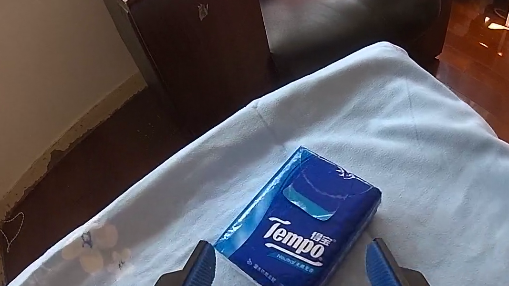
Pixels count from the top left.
State which way the light blue cloth near (438,170) must move sideways for it to be horizontally centred in the photo.
a) left
b) right
a

Which is it for the blue Tempo tissue pack near (302,224) to reach the black armchair near (343,0): farther from the camera, or closer to it?
a) farther
b) closer
a

Determine whether the black armchair near (343,0) must move left or right to become horizontally centred in the image.
a) right
b) left
b

